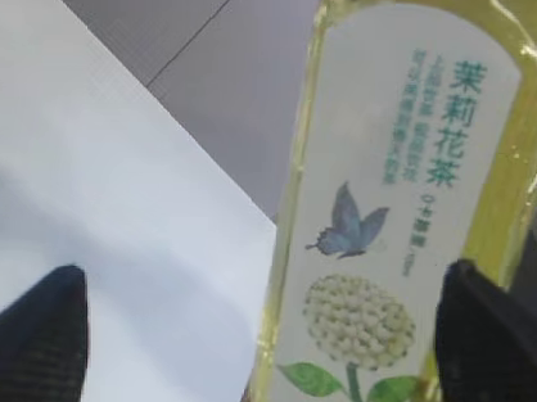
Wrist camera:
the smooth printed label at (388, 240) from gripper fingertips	3 centimetres
